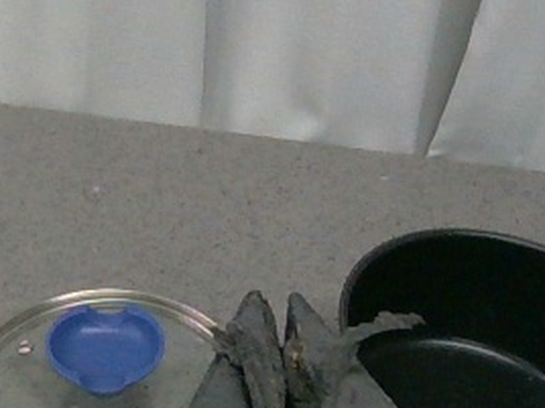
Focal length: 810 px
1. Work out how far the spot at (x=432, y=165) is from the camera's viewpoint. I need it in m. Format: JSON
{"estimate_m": 0.705}
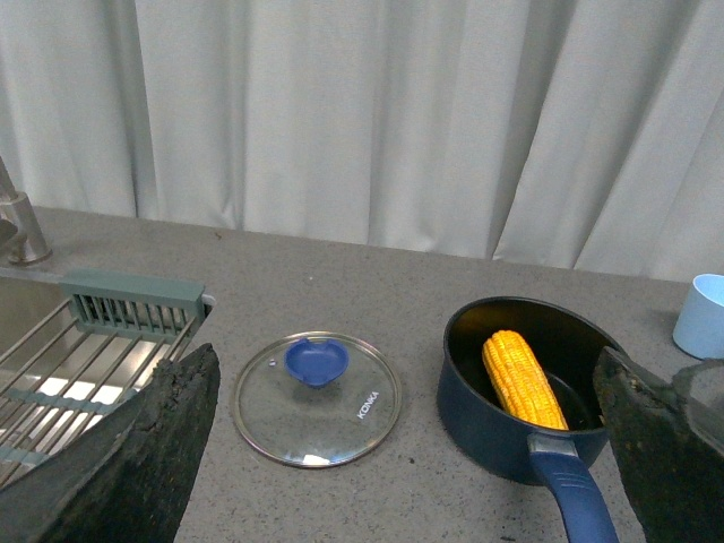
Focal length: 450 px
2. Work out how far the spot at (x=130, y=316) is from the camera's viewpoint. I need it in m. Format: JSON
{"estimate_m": 0.615}
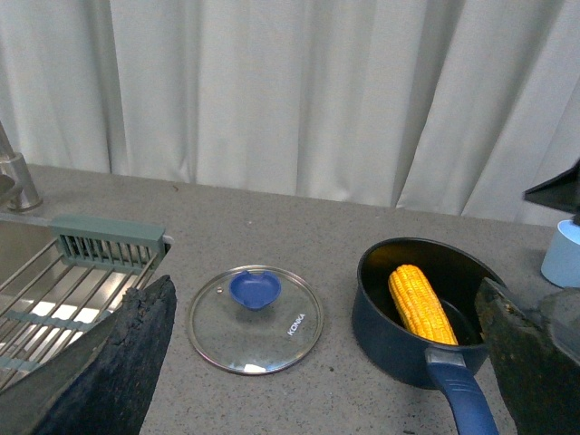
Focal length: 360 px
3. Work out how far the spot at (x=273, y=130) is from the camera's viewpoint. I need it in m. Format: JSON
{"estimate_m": 0.649}
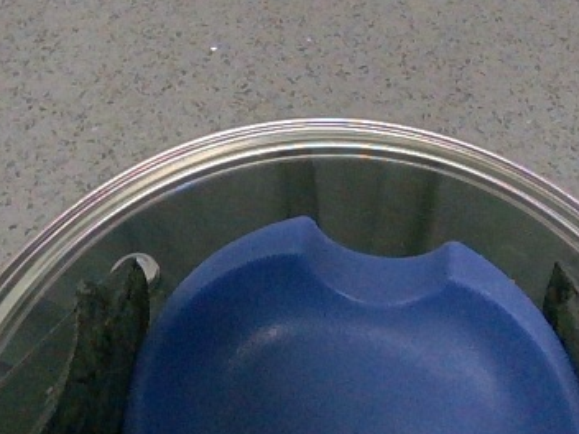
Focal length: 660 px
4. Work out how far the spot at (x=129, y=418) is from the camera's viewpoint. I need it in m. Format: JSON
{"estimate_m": 0.080}
